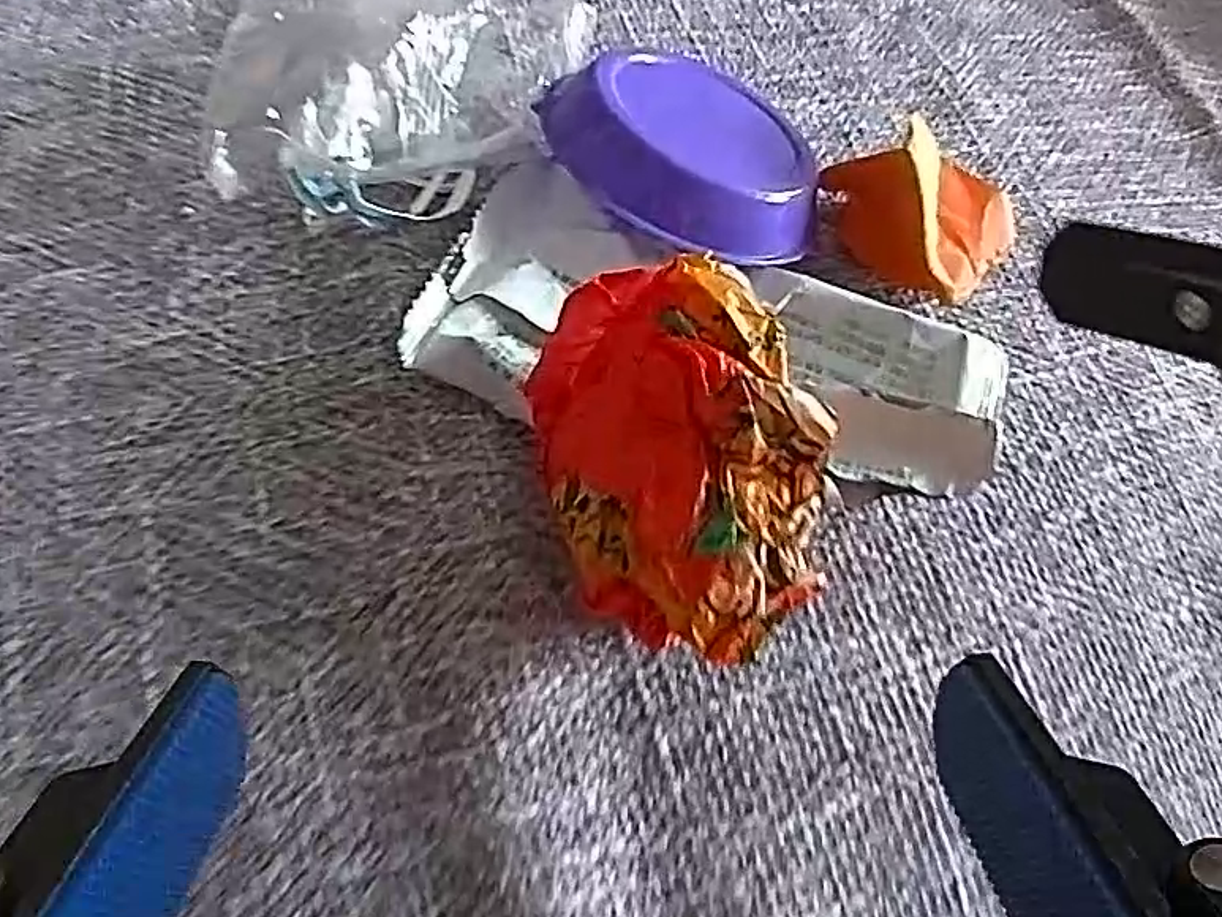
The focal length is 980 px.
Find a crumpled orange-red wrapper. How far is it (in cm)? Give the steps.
Location: (682, 451)
Edges: (648, 266), (735, 664)
Size in pixels = √((735 - 648)² + (664 - 266)²) = 407 px
Real size ≈ 7.3 cm
Distance = focal length × real size / size in pixels = 980 × 7.3 / 407 = 17.6 cm
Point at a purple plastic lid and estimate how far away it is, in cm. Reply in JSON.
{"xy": [682, 157], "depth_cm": 20.7}
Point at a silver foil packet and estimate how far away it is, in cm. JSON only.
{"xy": [895, 364], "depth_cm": 21.3}
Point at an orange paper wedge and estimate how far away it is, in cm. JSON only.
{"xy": [919, 209], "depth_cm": 22.1}
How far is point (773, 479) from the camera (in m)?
0.16
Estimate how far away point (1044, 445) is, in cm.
22.2
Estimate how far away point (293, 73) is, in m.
0.21
